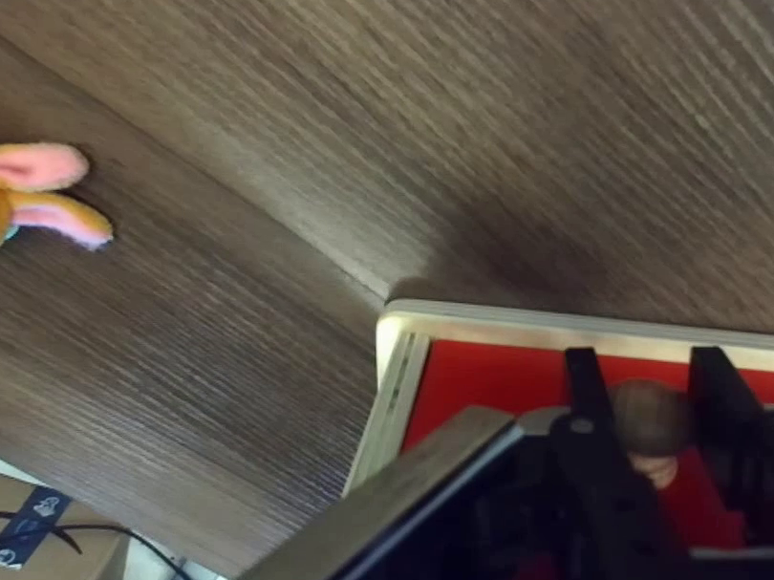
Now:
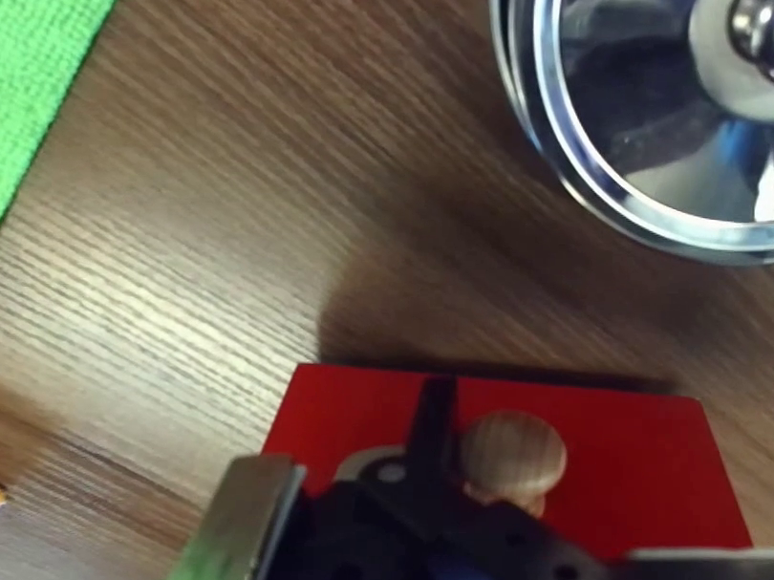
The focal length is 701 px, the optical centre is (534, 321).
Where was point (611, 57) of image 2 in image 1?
out of view
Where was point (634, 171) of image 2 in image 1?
out of view
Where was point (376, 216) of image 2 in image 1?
out of view
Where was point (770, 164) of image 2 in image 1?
out of view
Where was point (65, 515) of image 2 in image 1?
[173, 264]
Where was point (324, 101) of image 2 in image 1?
out of view
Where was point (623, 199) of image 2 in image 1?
out of view
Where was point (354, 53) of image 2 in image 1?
out of view
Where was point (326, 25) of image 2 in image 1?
out of view
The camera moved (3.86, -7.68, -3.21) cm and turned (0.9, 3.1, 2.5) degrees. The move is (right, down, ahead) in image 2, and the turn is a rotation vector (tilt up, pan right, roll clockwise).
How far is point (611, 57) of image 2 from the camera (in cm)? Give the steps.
Match in image 1: out of view, so can't triangulate
Depth ≈ 12.7 cm
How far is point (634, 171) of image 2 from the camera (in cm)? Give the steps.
Match in image 1: out of view, so can't triangulate
Depth ≈ 14.0 cm
